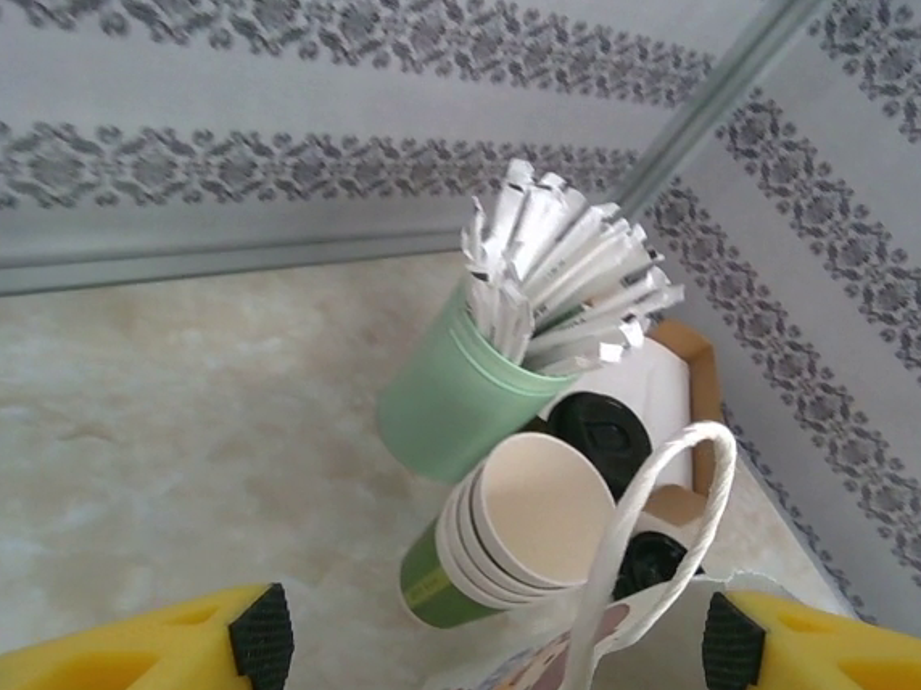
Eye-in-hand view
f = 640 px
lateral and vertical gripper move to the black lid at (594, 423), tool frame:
right by 0.069 meters and down by 0.150 meters
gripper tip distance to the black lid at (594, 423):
0.366 meters
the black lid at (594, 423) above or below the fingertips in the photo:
above
